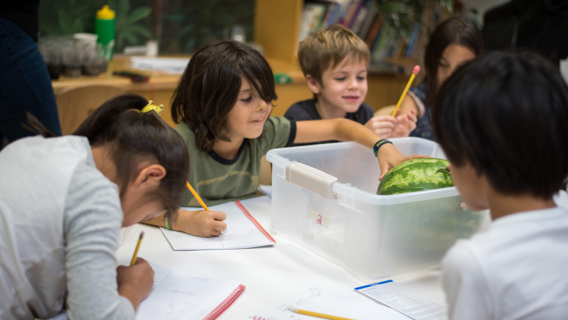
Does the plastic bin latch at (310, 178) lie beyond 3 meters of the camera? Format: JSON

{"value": false}

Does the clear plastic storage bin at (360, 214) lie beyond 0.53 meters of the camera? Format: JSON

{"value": true}

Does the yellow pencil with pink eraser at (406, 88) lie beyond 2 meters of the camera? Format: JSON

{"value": false}

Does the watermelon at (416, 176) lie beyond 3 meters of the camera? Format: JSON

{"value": false}

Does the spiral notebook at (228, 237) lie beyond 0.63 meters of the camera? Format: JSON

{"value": true}

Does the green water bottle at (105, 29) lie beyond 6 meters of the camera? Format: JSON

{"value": false}

